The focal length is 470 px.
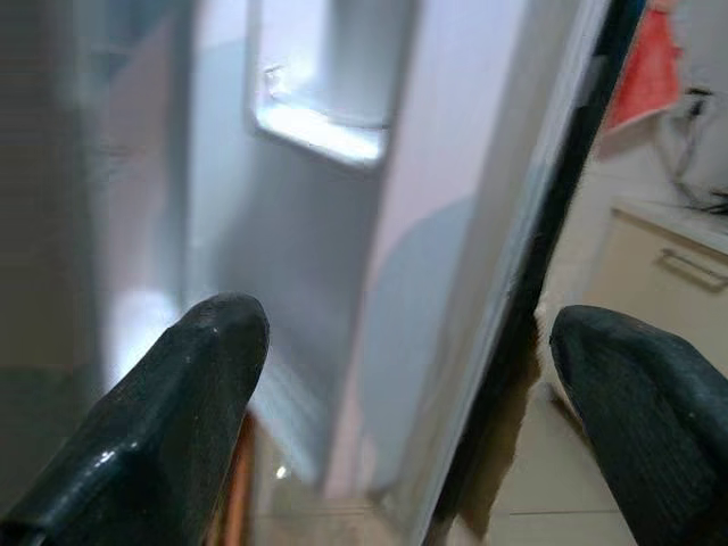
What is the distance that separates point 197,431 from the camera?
0.224 ft

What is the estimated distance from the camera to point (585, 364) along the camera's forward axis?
8.9 centimetres

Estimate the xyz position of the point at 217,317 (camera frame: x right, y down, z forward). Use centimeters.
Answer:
(-2.6, 0.8, 8.2)

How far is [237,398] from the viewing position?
8.6 cm

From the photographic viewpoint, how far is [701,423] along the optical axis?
0.201 ft

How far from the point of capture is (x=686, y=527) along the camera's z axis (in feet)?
0.204

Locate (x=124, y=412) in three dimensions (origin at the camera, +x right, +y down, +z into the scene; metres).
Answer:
(-0.032, 0.018, 0.060)

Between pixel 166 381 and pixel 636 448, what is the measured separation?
0.232ft

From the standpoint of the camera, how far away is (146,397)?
0.062 metres

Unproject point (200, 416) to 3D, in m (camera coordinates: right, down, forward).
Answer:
(-0.025, 0.022, 0.070)

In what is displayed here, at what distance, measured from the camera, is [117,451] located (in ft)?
0.183

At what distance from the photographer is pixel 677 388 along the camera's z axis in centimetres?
6.6

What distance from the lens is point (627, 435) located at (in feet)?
0.242
